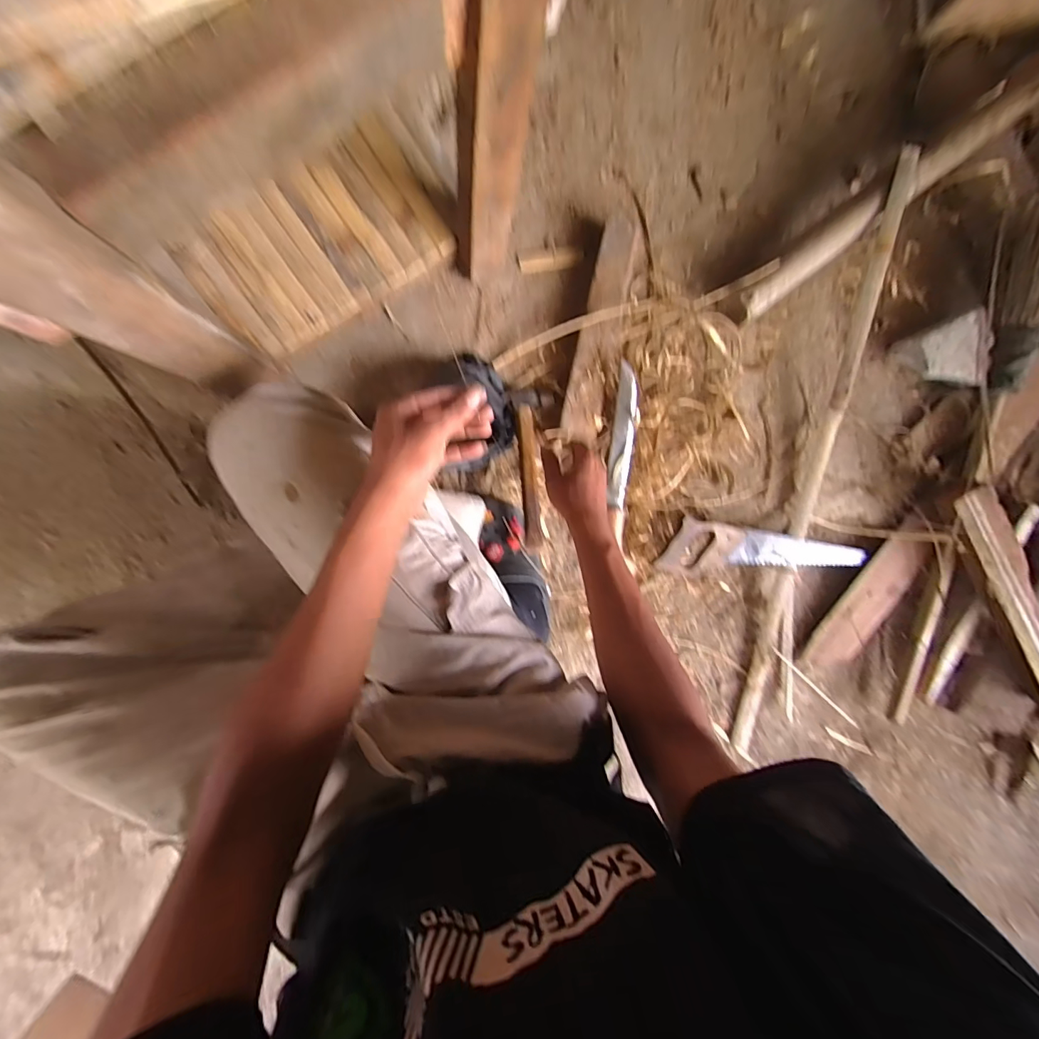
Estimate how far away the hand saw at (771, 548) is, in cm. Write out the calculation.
Opposite edges: (677, 532), (860, 566)
Physical size ≈ 31.5 cm
Size in the image = √((860 − 677)² + (566 − 532)²) = 186 px
Focal length ≈ 470 px
Distance = focal length × physical size ÷ size in the image = 470 × 31.5 ÷ 186 = 79.6 cm
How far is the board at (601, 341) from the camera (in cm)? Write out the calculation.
Opposite edges: (627, 217), (577, 439)
Physical size ≈ 34.4 cm
Size in the image = √((627 − 577)² + (439 − 217)²) = 228 px
Distance = focal length × physical size ÷ size in the image = 470 × 34.4 ÷ 228 = 70.9 cm
